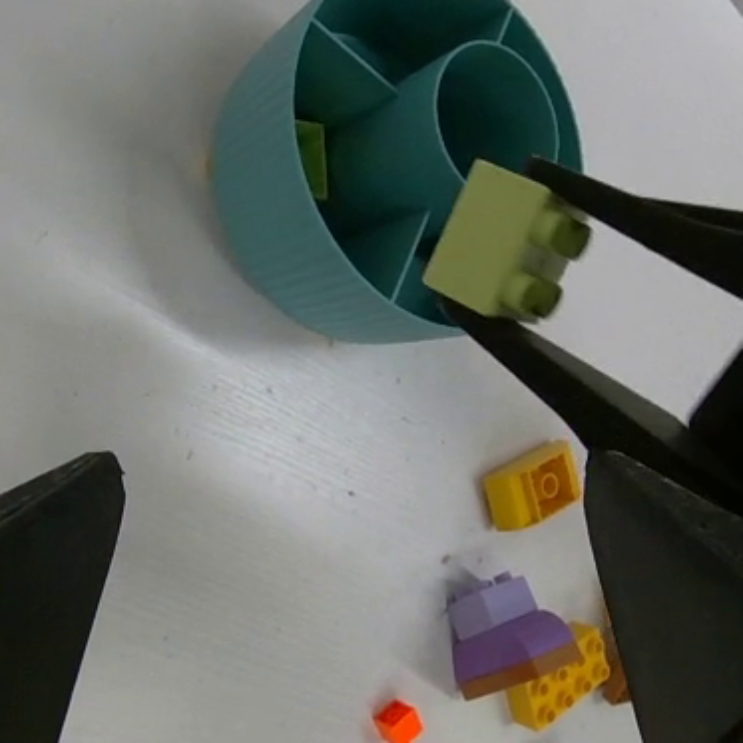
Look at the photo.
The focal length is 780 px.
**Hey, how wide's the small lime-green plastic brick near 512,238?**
2.9cm

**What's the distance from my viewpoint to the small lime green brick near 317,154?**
31.6cm

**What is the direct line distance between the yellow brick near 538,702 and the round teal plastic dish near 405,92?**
32.3cm

